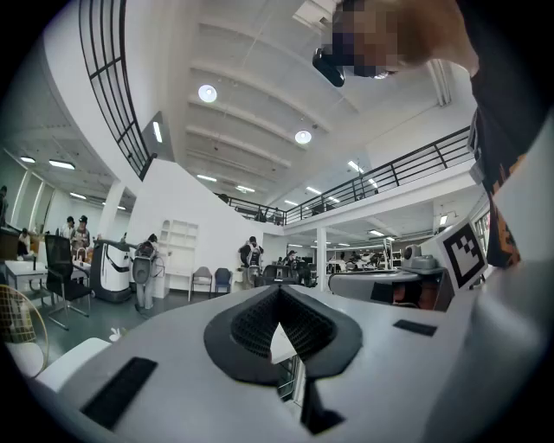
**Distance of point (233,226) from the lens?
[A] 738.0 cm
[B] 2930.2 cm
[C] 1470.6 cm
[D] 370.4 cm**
D

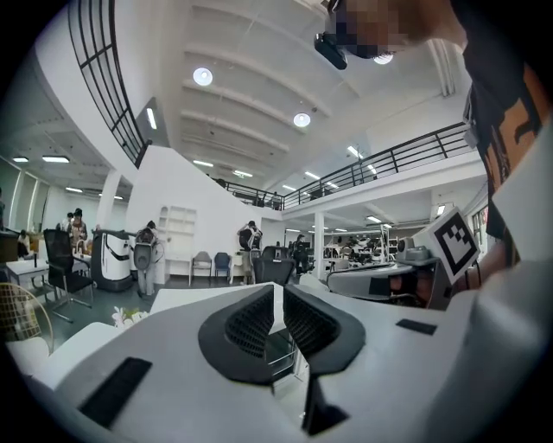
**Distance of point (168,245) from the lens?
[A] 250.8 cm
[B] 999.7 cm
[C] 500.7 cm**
A

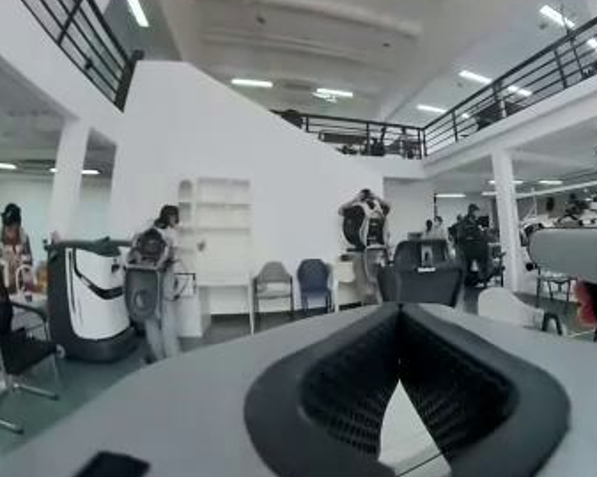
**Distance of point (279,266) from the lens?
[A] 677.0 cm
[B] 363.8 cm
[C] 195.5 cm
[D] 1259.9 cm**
B

